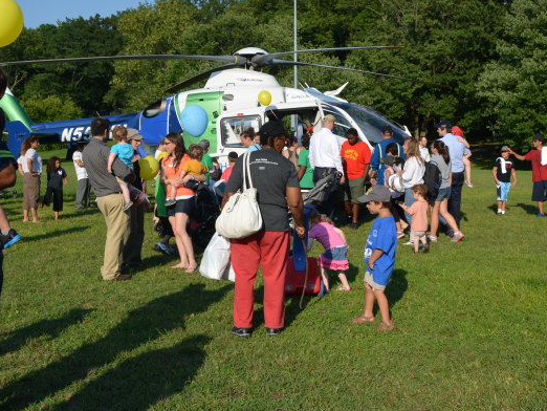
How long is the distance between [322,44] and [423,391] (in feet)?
173

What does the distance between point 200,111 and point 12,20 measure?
9.56m

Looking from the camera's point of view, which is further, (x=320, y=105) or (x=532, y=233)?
(x=320, y=105)

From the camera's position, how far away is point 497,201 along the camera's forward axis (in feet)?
49.0

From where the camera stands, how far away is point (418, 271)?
8.05 m

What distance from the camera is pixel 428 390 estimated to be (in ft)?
14.4

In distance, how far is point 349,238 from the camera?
10536 mm

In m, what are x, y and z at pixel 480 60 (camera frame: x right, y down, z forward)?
(14.01, -9.85, 40.48)

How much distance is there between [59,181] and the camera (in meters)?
13.3

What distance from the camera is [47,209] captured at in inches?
601

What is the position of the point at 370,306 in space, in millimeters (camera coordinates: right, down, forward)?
(964, 1009, 5901)

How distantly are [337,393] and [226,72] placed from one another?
1196 cm

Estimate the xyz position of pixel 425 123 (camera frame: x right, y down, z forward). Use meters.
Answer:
(12.36, -6.69, 48.28)

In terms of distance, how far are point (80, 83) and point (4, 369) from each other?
7327 centimetres

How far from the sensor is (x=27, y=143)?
12379mm

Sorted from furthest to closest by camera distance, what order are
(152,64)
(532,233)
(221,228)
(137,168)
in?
(152,64) → (532,233) → (137,168) → (221,228)

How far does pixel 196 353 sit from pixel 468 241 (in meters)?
6.54

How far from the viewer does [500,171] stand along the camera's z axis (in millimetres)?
13136

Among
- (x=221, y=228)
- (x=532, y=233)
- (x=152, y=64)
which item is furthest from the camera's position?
(x=152, y=64)

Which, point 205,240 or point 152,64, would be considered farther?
point 152,64

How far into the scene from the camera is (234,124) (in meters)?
14.4

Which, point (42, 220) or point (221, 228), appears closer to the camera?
point (221, 228)

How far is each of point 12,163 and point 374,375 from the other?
3114 millimetres
